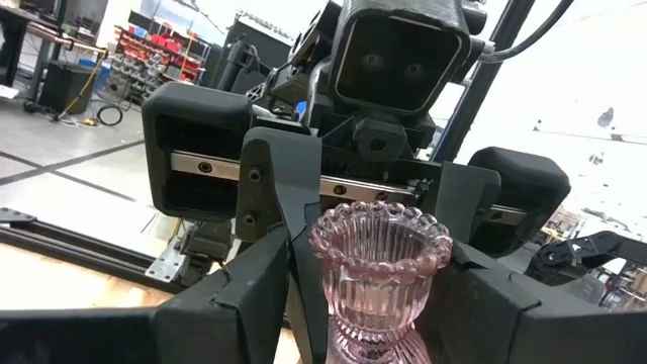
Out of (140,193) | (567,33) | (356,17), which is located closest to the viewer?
(356,17)

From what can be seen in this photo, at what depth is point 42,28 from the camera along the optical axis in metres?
2.489

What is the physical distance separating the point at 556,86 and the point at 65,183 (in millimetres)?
4328

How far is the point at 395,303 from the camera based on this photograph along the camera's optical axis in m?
0.084

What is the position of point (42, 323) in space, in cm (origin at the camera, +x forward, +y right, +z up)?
(3.5, -3.1, -1.5)

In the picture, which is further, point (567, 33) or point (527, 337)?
point (567, 33)

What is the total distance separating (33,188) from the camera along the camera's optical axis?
1.691 m

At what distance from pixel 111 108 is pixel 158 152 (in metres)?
3.941

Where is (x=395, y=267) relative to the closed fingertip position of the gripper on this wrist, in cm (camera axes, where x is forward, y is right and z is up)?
(-3.1, 0.7, -0.1)

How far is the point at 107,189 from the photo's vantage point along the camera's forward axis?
201.8cm

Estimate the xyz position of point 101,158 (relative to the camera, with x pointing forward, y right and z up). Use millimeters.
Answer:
(2384, -1653, 199)

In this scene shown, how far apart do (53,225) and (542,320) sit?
765 millimetres

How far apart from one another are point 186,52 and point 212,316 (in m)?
4.205

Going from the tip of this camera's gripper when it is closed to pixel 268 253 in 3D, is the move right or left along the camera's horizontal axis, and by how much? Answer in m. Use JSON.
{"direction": "left", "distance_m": 0.025}

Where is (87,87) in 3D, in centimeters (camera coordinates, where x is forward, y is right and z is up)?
(290.6, -214.4, 87.8)

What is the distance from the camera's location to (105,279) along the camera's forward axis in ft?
1.832

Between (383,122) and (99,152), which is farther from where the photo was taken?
(99,152)

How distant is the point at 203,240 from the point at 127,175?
213.4 cm

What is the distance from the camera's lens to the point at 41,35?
8.263ft

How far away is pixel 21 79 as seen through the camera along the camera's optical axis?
8.577ft

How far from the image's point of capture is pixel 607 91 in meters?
3.123

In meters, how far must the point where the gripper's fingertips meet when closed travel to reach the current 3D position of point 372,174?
0.070

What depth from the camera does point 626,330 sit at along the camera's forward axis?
1.59 inches

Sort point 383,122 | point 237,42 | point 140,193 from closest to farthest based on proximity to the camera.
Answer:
point 383,122 < point 237,42 < point 140,193

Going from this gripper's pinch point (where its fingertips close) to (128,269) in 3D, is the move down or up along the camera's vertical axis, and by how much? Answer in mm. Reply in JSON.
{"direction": "down", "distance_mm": 133}

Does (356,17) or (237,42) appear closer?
(356,17)

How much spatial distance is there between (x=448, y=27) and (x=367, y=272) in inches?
4.28
